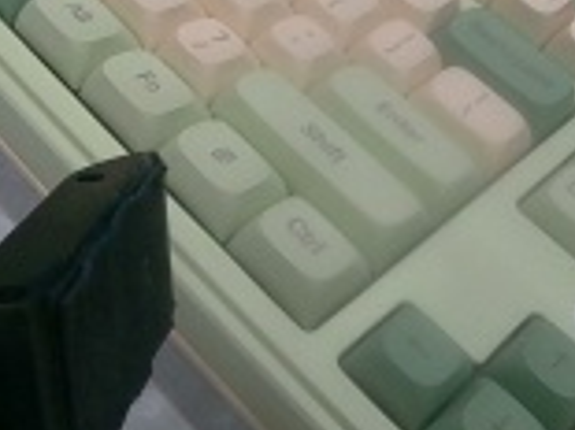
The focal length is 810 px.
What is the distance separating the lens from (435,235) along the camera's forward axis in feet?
0.539

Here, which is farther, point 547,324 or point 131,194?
point 547,324

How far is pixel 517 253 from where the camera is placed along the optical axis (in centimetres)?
16.5

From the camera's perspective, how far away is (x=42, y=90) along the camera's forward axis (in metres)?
0.169

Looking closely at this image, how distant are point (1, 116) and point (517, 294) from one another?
0.113 metres

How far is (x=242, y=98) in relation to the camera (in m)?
0.168

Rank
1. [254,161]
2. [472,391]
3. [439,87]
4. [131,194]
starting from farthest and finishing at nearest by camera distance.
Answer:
[439,87], [254,161], [472,391], [131,194]

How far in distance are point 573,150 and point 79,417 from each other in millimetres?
144

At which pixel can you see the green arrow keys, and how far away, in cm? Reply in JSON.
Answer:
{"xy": [498, 424], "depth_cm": 13.6}

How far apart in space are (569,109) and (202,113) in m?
0.088

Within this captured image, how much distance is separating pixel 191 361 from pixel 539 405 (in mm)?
66

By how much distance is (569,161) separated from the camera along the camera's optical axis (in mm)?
181

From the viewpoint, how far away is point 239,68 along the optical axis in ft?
0.577

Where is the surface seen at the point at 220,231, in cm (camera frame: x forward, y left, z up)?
(15.6, 1.2, -0.3)

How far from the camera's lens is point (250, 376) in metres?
0.147

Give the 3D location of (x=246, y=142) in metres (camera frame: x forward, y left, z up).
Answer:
(0.169, 0.008, 0.015)

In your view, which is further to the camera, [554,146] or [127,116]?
[554,146]

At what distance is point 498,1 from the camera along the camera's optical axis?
0.205 meters
